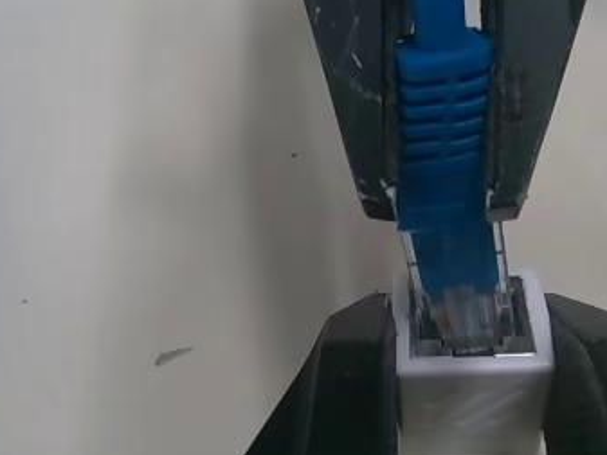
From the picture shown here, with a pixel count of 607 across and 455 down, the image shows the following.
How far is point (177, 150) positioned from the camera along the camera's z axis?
0.614 ft

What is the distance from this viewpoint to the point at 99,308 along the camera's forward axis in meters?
0.149

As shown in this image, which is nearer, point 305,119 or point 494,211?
point 494,211

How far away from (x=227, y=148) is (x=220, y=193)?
0.71 inches

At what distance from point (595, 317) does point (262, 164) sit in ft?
0.361

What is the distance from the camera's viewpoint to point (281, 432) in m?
0.070

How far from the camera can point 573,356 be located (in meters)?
0.075

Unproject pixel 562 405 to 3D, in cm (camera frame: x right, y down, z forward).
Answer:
(3.0, 2.0, 7.7)

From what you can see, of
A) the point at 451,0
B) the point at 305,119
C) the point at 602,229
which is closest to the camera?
the point at 451,0

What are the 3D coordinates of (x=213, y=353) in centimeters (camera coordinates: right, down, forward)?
(-1.7, 2.4, 13.7)

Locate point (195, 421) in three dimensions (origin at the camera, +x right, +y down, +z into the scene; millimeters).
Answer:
(-18, 34, 126)

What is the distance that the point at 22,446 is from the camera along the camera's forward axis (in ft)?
0.419

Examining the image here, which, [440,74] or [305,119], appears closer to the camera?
[440,74]

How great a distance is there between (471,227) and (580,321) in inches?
0.76

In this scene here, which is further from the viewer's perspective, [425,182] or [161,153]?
[161,153]

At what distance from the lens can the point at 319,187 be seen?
0.170 meters

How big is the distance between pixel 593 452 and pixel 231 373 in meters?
0.078

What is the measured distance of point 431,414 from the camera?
8.7 cm

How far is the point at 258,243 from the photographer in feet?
0.519

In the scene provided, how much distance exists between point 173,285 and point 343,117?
8.8 cm

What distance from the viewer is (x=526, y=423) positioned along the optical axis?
0.287 ft

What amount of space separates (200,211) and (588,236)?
87 mm

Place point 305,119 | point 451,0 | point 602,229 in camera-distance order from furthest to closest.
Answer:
point 305,119 → point 602,229 → point 451,0
